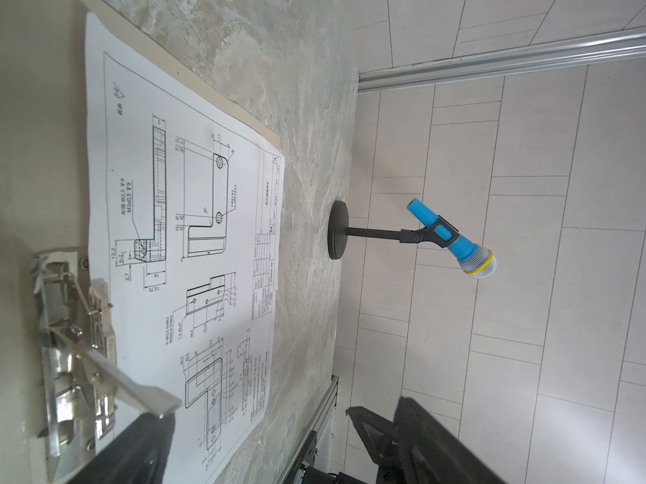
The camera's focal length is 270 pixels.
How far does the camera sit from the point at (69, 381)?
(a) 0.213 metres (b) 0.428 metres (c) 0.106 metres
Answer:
(c) 0.106 metres
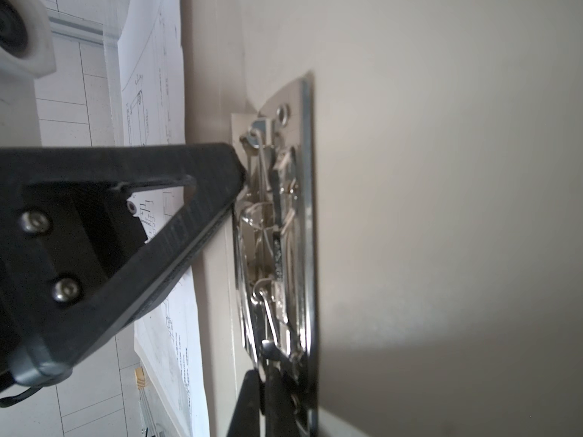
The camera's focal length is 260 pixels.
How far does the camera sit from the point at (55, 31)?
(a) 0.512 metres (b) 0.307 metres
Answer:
(a) 0.512 metres
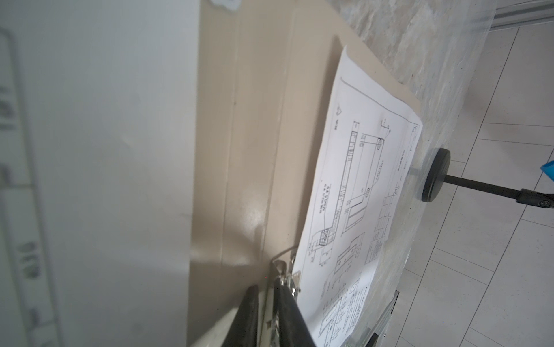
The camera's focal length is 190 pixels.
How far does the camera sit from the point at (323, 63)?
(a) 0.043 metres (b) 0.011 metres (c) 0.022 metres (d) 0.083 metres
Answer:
(d) 0.083 metres
